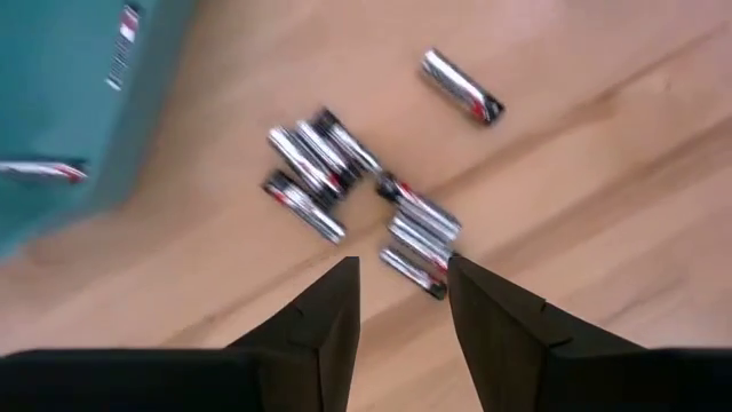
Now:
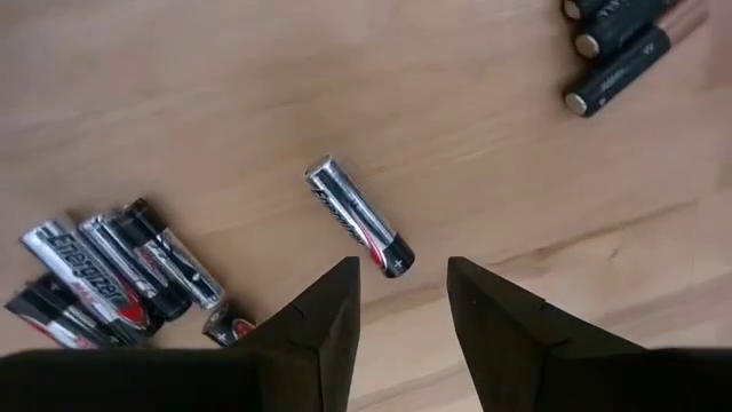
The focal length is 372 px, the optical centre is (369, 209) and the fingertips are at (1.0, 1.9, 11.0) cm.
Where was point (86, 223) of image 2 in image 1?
[297, 125]
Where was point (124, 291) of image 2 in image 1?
[324, 168]
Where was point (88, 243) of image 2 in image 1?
[301, 139]
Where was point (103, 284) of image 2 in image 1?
[312, 164]
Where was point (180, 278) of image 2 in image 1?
[355, 155]
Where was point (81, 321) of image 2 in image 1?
[302, 193]
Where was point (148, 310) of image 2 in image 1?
[339, 182]
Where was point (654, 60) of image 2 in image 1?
out of view
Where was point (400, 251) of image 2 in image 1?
[492, 99]
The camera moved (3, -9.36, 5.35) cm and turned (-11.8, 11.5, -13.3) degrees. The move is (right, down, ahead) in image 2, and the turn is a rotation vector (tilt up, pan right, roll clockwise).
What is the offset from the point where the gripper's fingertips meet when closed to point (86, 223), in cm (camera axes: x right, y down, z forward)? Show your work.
Match in image 1: (297, 125)
Lens distortion: small
Corrected for the turn = (297, 125) rotated by (11.8, -11.5, 13.3) degrees = (241, 6)
Shift in y = 6 − 223 = -217 px
Pixels from centre = 6 − 209 = -203 px
Depth = (focal length × move down − pixels from centre × move ahead) ÷ shift = (372 × (-9.36) − (-203) × 5.35) ÷ (-217) = (-3481.92 − (-1086.05)) ÷ (-217) = -2395.87 ÷ (-217) = 11.0 cm
Right of the camera = (x − centre x) × depth ÷ focal length = (86 − 369) × 11.0 ÷ 372 = -8.4 cm
Down from the camera = (y − centre y) × depth ÷ focal length = (223 − 209) × 11.0 ÷ 372 = 0.4 cm
Offset = (right, down, depth) − fingertips = (-8.4, 0.4, 11.0) − (1.0, 1.9, 11.0) = (-9.4, -1.5, 0.0) cm
Would the fingertips close on that exact spot? no
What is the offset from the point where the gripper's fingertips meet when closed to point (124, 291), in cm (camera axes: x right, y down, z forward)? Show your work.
Match in image 1: (324, 168)
Lens distortion: small
Corrected for the turn = (324, 168) rotated by (11.8, -11.5, 13.3) degrees = (263, 65)
Shift in y = 65 − 291 = -226 px
Pixels from centre = 65 − 209 = -144 px
Depth = (focal length × move down − pixels from centre × move ahead) ÷ shift = (372 × (-9.36) − (-144) × 5.35) ÷ (-226) = (-3481.92 − (-770.4)) ÷ (-226) = -2711.52 ÷ (-226) = 12.0 cm
Right of the camera = (x − centre x) × depth ÷ focal length = (124 − 369) × 12.0 ÷ 372 = -7.9 cm
Down from the camera = (y − centre y) × depth ÷ focal length = (291 − 209) × 12.0 ÷ 372 = 2.6 cm
Offset = (right, down, depth) − fingertips = (-7.9, 2.6, 12.0) − (1.0, 1.9, 11.0) = (-8.9, 0.7, 1.0) cm
Would the fingertips close on that exact spot? no
